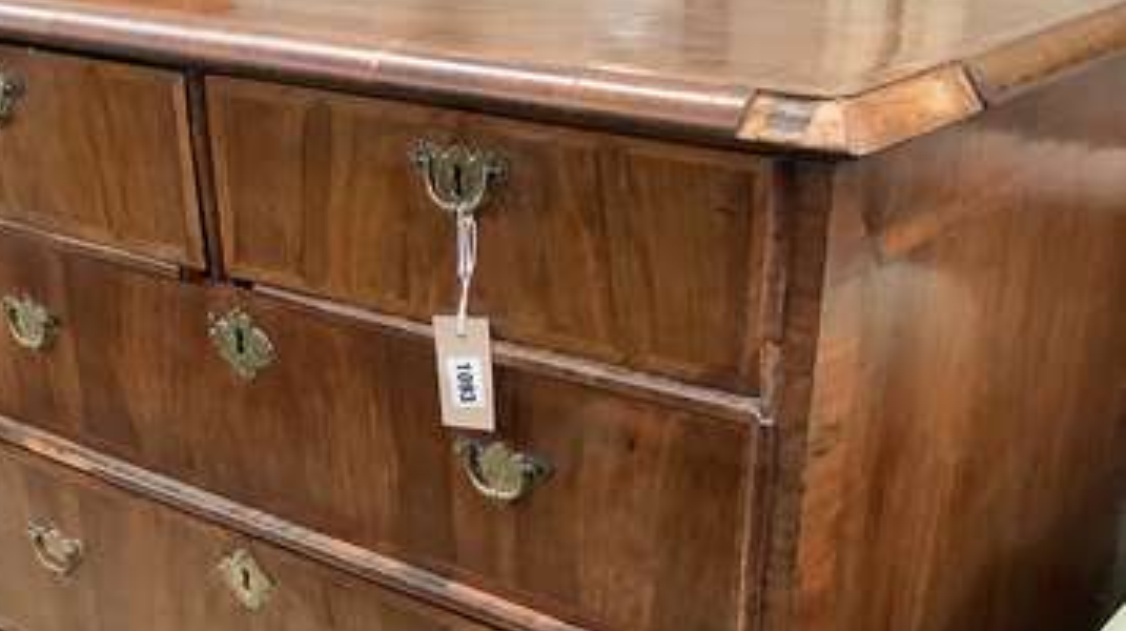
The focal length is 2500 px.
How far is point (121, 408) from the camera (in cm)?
211.7
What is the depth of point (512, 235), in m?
1.733
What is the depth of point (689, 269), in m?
1.660
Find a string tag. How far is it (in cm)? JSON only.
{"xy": [465, 348], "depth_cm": 179.0}
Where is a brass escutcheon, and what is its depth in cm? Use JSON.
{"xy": [458, 175], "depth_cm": 173.4}
